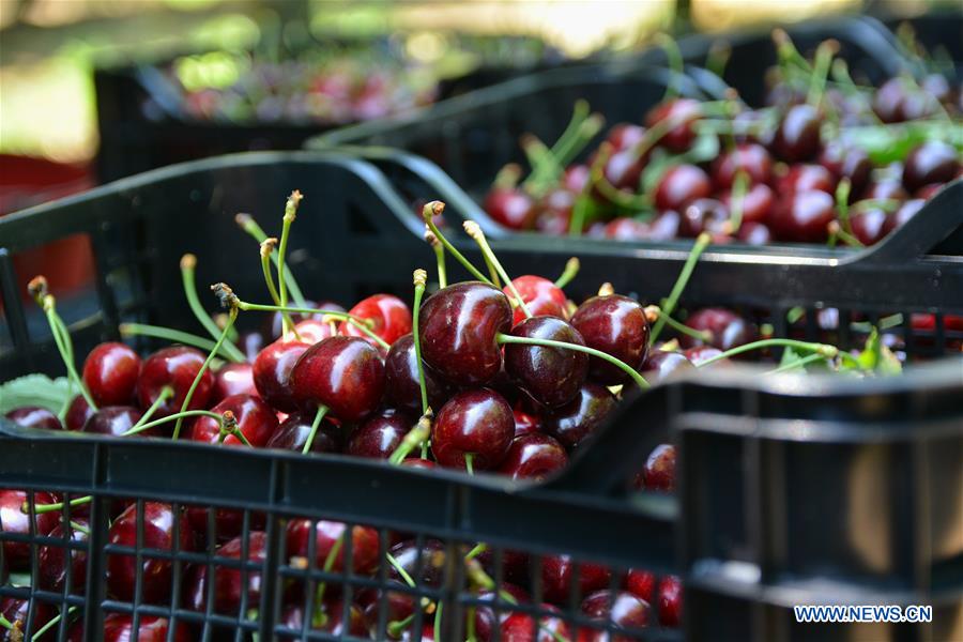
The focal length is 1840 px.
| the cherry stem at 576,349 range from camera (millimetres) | 447 |
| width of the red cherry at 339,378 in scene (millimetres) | 23 |
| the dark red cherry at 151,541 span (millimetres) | 24 |
